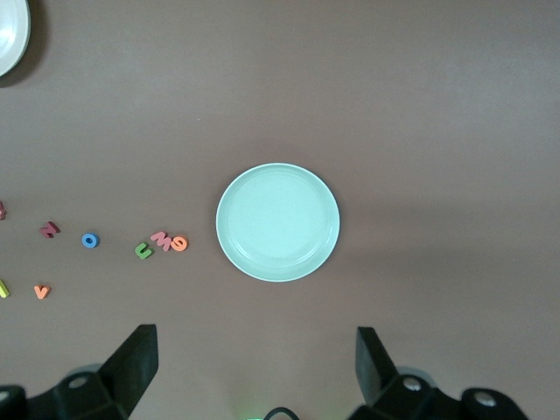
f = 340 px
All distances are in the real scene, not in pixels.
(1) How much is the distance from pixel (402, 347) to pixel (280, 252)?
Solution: 29.3 cm
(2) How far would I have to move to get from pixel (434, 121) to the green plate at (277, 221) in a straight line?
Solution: 29.4 cm
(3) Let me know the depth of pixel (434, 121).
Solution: 52.5 cm
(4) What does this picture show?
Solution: A turquoise plate lies on a plain greyish surface with small colourful letters to its left, part of a white dish in the top left corner, and black gripper parts along the bottom edge.
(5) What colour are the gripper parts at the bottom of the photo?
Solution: Black
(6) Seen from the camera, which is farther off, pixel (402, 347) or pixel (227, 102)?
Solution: Pixel (402, 347)
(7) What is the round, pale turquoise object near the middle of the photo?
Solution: A plate
